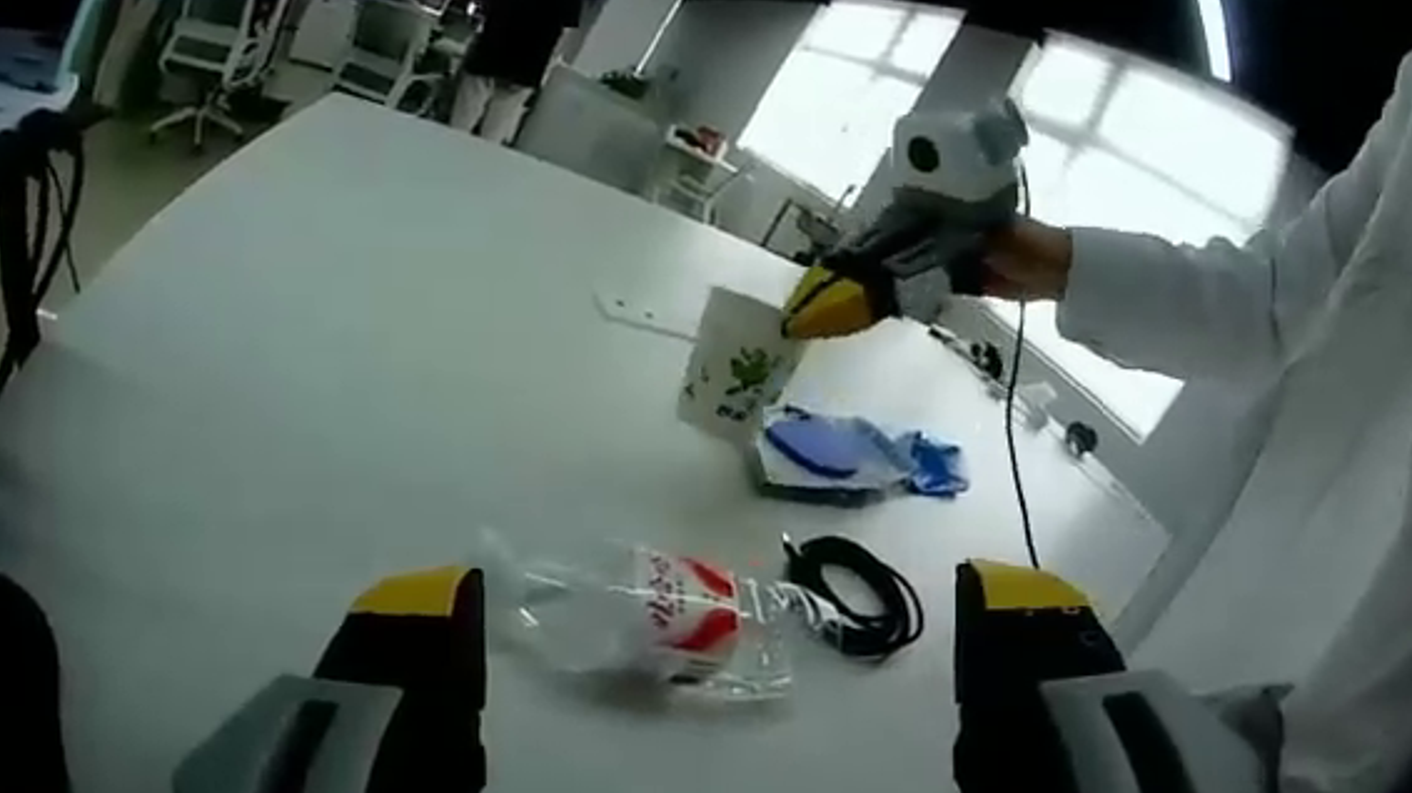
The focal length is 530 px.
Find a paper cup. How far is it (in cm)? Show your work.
Pixel: (739, 370)
Edge pixels: (718, 434), (763, 302)
Size in the image = sqrt((763 - 718)**2 + (434 - 302)**2) = 139 px
True size ~ 8.3 cm
Depth = focal length * true size / size in the image = 530 * 8.3 / 139 = 31.6 cm
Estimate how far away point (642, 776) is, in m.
0.158
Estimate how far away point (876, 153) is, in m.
3.431
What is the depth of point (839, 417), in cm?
60.7
